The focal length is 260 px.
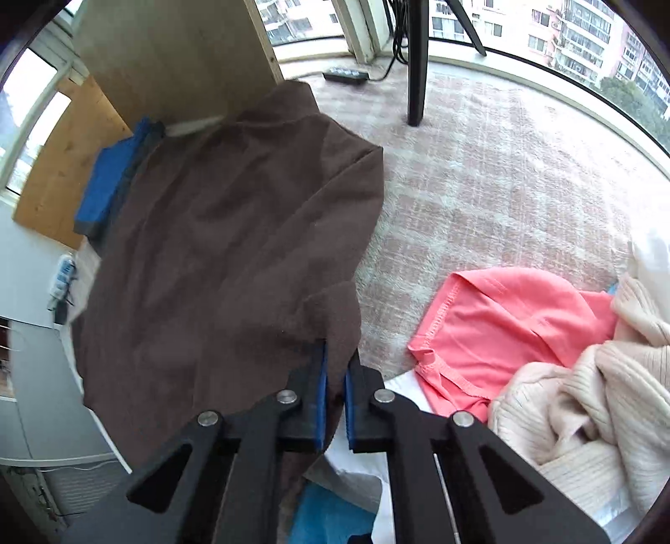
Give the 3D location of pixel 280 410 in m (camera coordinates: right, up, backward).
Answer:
(-0.017, -0.043, -0.073)

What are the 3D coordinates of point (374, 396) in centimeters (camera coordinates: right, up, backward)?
(1.3, -4.1, -8.2)

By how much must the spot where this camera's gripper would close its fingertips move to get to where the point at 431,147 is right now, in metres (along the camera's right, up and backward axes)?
(0.107, 0.182, -0.120)

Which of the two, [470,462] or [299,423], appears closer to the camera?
[470,462]

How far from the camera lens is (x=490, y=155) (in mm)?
230

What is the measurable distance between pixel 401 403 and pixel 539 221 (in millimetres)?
242

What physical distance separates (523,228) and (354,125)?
0.232m

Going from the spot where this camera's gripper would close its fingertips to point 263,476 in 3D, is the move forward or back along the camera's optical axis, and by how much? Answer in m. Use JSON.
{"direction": "back", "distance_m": 0.083}

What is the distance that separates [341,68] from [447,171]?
0.256m

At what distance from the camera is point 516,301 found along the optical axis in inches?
6.50

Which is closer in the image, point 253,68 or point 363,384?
point 363,384

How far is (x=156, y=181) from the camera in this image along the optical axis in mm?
300

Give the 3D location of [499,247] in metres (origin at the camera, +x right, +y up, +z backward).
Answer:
(0.152, 0.027, -0.204)

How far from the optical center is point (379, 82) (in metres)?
0.293

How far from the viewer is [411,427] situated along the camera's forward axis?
66 millimetres

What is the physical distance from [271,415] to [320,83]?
1.436ft

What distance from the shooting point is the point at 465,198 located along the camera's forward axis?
0.225m

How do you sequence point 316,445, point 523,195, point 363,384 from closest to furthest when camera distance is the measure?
1. point 316,445
2. point 363,384
3. point 523,195

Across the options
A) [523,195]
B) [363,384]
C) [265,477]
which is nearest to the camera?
[265,477]

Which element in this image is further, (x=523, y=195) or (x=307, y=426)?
(x=523, y=195)

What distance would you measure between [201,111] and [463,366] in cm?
49.1

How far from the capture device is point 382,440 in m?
0.068

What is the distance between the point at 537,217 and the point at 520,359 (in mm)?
149

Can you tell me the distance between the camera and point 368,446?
0.067 meters

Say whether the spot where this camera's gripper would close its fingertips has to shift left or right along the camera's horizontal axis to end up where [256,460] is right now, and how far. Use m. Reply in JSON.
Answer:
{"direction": "left", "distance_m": 0.021}

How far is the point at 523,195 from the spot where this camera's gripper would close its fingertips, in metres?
0.246

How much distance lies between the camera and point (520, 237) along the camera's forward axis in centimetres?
20.0
